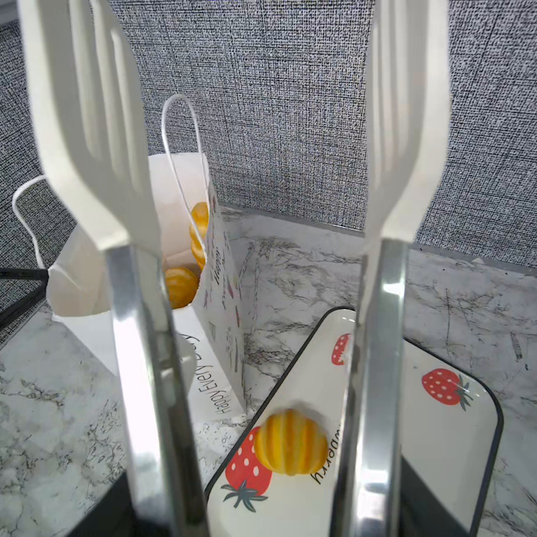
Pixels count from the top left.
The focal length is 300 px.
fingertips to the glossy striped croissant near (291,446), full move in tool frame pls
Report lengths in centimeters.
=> Right by 2.7 cm; down by 26.6 cm; forward by 16.6 cm.
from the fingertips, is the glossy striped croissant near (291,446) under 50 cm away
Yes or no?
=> Yes.
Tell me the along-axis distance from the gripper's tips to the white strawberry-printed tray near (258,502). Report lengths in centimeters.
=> About 14.2 cm.
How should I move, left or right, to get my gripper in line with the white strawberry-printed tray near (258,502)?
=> Left.
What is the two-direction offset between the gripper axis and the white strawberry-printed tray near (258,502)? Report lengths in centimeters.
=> Left by 1.2 cm; down by 33.0 cm.
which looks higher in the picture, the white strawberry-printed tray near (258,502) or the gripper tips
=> The gripper tips.
